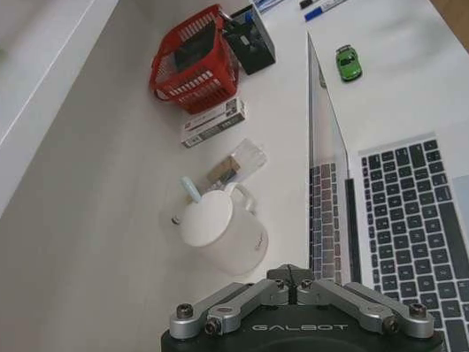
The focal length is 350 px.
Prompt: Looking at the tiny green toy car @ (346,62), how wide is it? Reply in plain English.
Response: Around 3.8cm, I'd say.

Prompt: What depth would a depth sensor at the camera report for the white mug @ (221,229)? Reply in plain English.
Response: That's 42.5cm.

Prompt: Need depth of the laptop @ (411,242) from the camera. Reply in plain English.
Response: Maybe 39.1cm.

